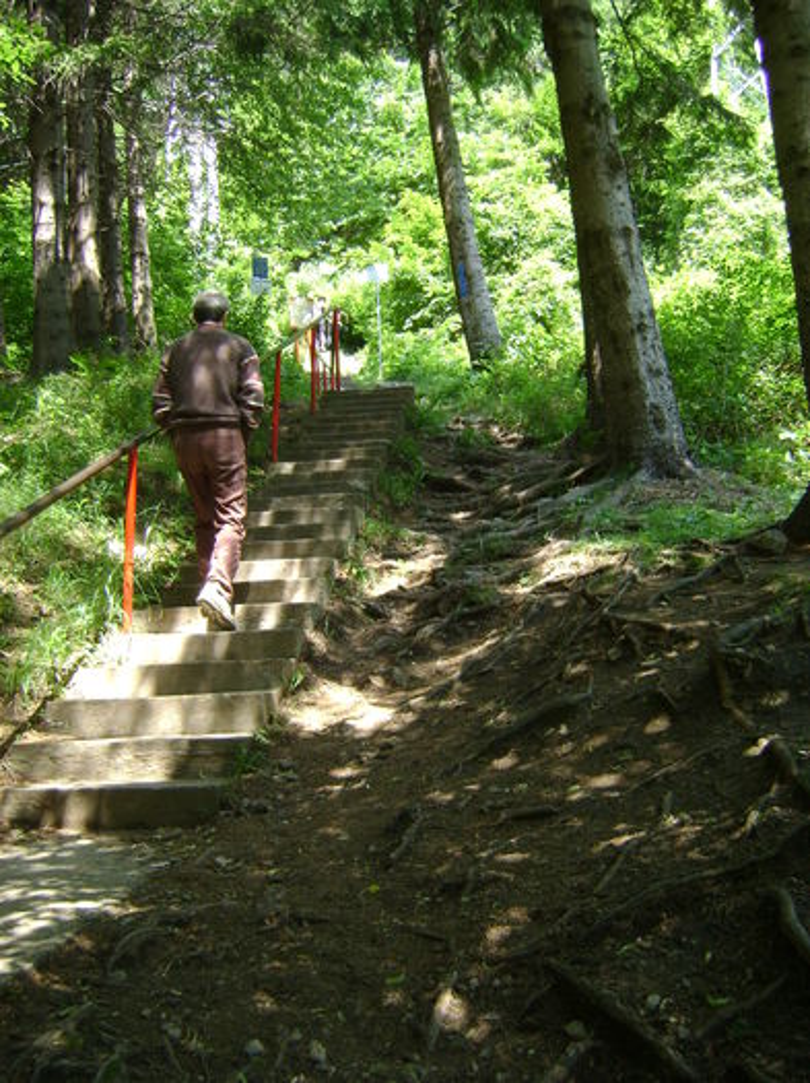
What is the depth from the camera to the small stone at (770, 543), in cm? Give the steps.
Edge pixels: (746, 543), (788, 543)
Real size parallel to the image plane ~ 25.0 cm
Apparent size = 788 - 746 = 42 px
Focal length ~ 980 px
Distance from the camera = focal length * real size / apparent size = 980 * 25.0 / 42 = 583.3 cm
